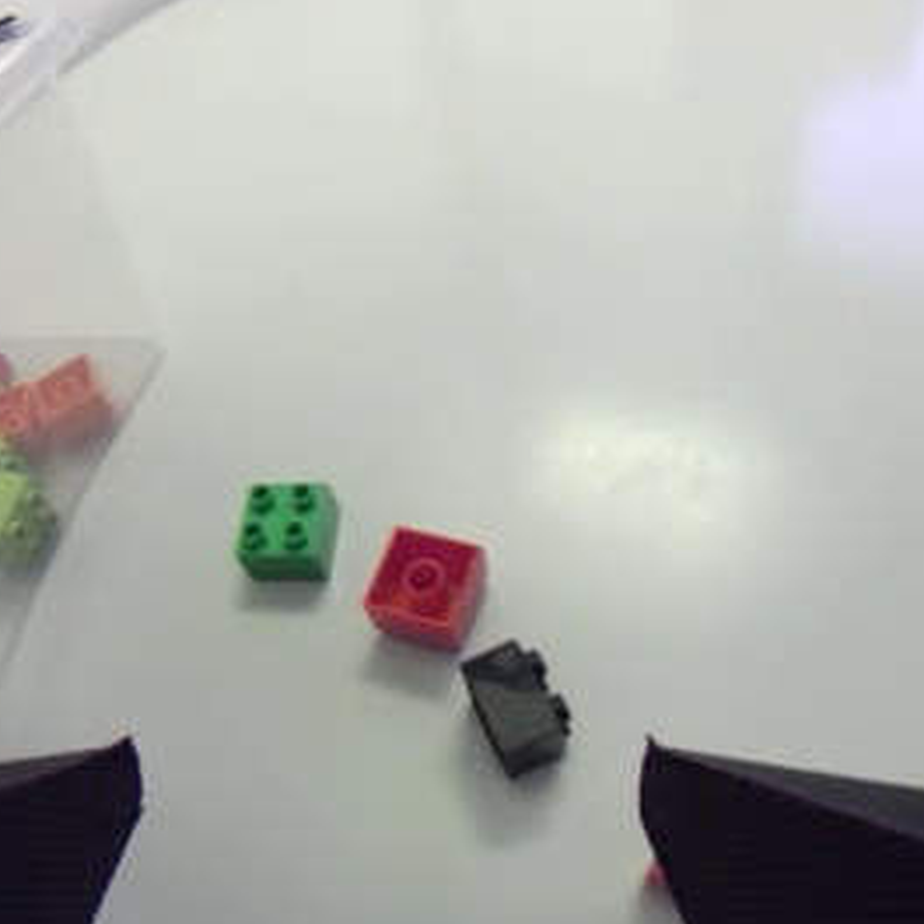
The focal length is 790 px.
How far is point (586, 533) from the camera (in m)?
0.281
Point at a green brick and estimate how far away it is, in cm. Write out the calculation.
Pixel: (288, 533)
Edge pixels: (239, 532), (337, 532)
Size in pixels = 337 - 239 = 98 px
Real size ≈ 3.6 cm
Depth = focal length · real size / size in pixels = 790 · 3.6 / 98 = 29.0 cm
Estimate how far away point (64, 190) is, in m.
0.275
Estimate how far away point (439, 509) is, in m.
0.299
